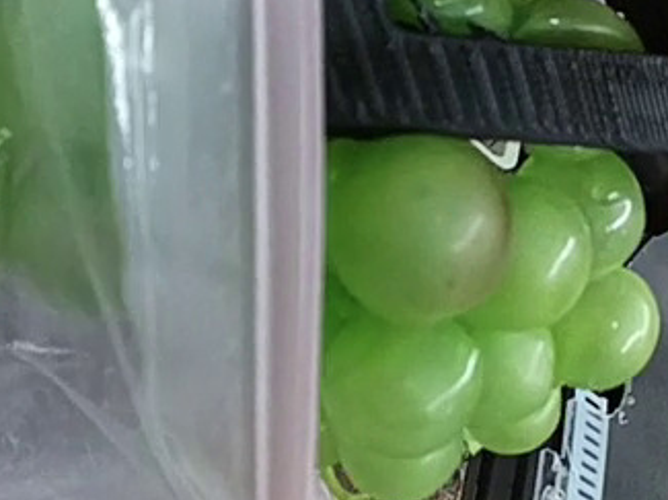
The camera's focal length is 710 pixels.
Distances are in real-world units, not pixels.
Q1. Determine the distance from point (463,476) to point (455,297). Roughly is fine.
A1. 348mm

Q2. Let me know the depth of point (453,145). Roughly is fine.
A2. 70mm

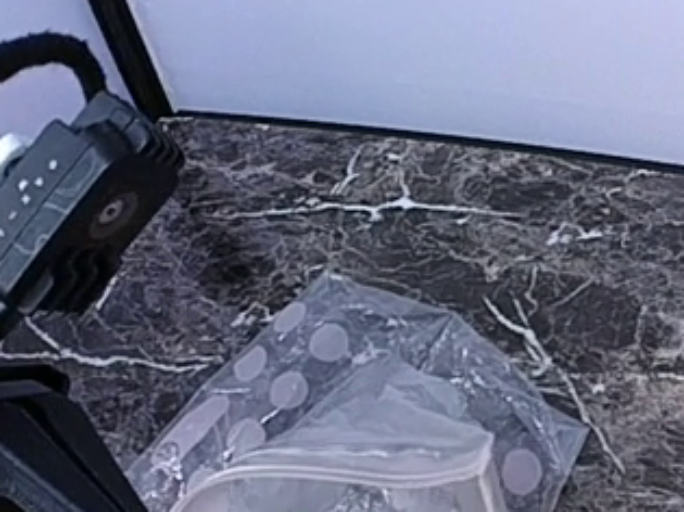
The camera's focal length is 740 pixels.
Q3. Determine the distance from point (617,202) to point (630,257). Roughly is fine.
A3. 63mm

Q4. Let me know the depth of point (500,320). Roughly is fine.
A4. 511mm

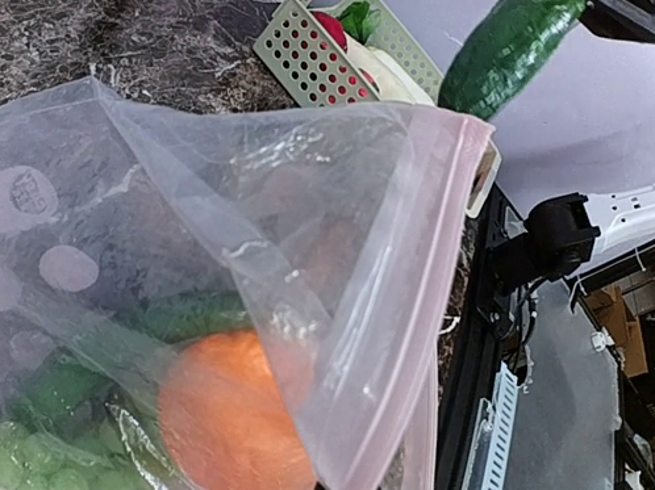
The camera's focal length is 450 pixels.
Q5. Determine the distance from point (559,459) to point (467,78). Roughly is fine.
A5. 541mm

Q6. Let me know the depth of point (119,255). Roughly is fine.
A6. 257mm

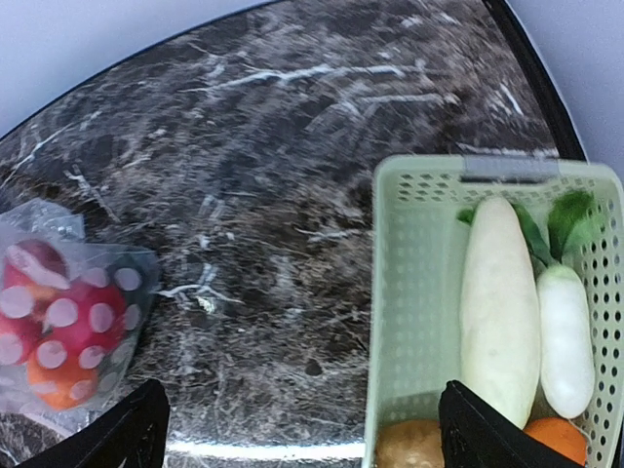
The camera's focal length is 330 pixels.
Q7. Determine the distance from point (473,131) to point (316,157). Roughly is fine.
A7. 166mm

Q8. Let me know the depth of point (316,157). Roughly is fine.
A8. 331mm

